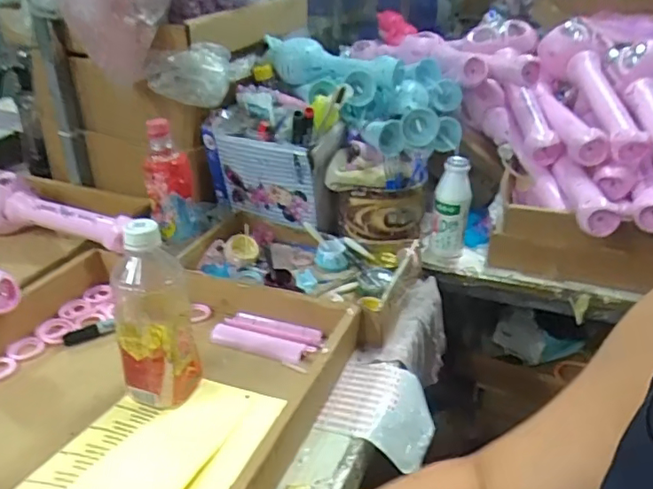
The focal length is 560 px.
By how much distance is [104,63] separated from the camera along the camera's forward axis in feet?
2.44

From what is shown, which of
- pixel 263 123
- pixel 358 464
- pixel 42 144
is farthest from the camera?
pixel 42 144

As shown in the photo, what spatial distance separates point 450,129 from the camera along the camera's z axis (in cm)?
84.9

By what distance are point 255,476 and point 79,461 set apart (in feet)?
0.53

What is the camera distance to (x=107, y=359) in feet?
1.97

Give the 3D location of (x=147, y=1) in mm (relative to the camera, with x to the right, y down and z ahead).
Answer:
(-229, -312, 714)

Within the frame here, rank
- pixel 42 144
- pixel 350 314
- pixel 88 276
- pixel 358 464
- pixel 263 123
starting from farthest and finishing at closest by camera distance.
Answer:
1. pixel 42 144
2. pixel 263 123
3. pixel 88 276
4. pixel 350 314
5. pixel 358 464

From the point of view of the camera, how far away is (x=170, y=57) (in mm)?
746

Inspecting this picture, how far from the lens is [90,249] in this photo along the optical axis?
739 mm

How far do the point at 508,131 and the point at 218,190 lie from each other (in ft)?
1.56

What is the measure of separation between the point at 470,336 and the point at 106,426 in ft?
2.26

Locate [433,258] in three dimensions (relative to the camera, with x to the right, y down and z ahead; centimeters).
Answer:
(15.7, 2.0, 82.0)

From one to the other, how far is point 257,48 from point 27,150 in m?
0.50

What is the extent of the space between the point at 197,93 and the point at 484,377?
2.178 feet

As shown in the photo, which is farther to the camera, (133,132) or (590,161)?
(133,132)

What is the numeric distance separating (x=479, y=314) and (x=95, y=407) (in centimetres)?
67.4

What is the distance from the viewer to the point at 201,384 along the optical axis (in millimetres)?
577

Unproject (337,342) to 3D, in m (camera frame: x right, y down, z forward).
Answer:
(0.011, 0.099, 0.562)

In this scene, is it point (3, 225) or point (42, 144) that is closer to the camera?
point (3, 225)

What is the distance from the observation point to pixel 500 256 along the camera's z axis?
81.1 cm

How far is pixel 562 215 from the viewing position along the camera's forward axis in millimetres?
738

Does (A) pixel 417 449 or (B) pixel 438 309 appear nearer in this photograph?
(A) pixel 417 449

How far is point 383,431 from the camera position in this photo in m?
0.54
